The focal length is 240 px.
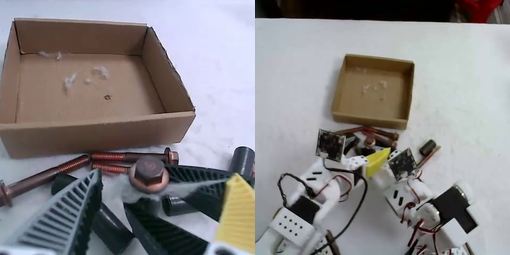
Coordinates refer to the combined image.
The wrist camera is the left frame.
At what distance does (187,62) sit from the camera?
296 mm

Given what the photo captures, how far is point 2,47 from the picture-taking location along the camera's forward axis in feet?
0.871

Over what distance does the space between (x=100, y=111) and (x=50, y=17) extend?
17.3 cm

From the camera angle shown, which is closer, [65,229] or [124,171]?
[65,229]

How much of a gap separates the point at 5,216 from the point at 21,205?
1.2 centimetres

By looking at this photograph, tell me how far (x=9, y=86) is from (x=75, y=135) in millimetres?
80

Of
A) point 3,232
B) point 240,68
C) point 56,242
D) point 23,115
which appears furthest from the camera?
point 240,68

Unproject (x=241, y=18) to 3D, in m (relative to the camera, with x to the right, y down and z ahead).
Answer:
(0.177, -0.169, 0.382)

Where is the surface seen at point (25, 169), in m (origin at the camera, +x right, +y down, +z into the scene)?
(-0.081, 0.033, 0.188)

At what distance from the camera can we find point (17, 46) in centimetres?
25.8

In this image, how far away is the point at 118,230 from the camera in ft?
0.536

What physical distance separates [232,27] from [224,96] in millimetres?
154

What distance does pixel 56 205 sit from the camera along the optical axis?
0.091m

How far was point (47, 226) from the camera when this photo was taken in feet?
0.268

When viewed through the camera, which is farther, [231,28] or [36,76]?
[231,28]

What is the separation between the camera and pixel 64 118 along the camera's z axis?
225mm

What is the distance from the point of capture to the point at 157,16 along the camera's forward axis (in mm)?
354
